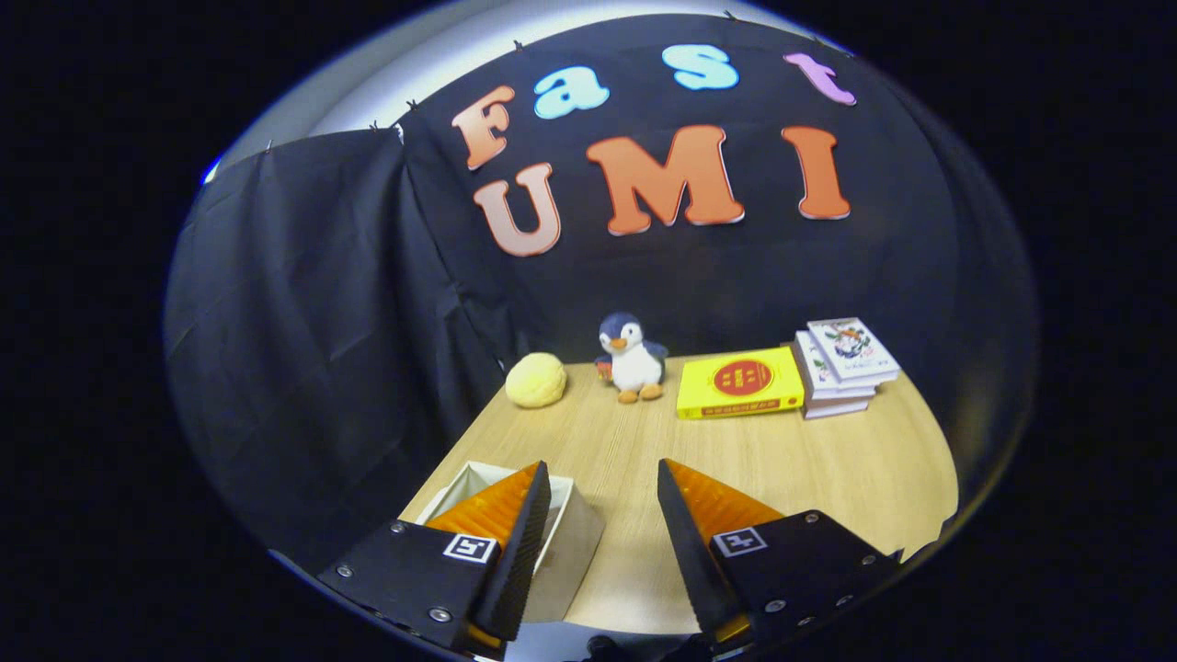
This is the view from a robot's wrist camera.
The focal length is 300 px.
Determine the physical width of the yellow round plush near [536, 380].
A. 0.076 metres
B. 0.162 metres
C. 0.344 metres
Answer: B
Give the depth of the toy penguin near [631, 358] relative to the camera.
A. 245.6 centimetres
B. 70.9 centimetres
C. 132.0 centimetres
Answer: B
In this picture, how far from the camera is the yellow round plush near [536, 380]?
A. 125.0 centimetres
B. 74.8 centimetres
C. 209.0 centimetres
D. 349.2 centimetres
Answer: B
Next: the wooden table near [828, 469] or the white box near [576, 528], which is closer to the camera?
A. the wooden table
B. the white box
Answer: B
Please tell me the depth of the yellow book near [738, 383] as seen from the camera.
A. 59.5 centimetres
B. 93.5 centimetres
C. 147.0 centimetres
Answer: A
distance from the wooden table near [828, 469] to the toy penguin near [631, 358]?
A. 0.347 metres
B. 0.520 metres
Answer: B
